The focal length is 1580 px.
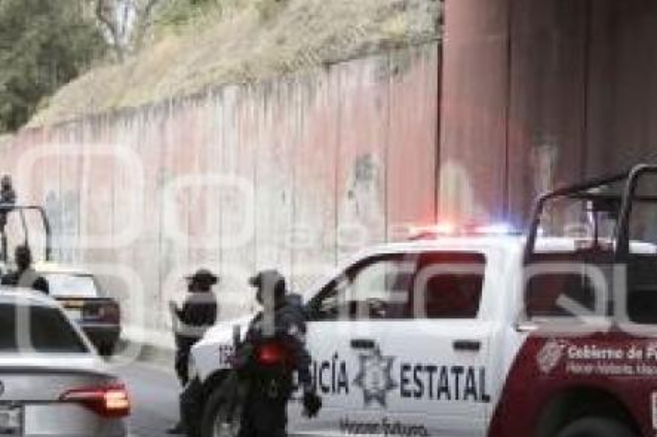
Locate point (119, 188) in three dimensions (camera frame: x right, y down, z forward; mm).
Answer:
(-4119, -584, 31206)

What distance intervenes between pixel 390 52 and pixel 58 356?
44.2 ft

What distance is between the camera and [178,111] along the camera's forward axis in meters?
28.5

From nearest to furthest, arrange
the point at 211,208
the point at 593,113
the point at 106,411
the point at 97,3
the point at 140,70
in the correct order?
the point at 106,411 → the point at 593,113 → the point at 211,208 → the point at 140,70 → the point at 97,3

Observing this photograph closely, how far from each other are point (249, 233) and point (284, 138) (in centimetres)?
191

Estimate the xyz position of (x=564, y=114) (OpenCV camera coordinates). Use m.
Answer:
(2.48, -1.09, 16.73)

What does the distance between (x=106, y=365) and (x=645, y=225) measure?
25.1 ft

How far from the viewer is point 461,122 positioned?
1916cm

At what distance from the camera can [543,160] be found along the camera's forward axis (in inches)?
675

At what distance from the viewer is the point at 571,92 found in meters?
16.6

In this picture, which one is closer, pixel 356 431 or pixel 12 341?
pixel 12 341

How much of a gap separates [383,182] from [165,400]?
4901 millimetres

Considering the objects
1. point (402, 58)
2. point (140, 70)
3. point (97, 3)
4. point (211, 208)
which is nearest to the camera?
point (402, 58)

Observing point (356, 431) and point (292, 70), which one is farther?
point (292, 70)

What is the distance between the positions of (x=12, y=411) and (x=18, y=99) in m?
54.0

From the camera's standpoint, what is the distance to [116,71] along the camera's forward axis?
45.5 metres

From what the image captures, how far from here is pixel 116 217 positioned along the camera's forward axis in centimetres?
3124

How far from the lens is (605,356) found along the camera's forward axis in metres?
9.47

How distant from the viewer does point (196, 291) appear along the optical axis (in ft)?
49.2

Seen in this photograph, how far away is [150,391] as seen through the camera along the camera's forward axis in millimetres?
19277

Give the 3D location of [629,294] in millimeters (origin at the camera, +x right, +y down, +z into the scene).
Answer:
(1826, 459, 9609)

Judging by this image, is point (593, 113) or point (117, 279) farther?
point (117, 279)

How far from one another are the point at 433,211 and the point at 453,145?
3.15ft
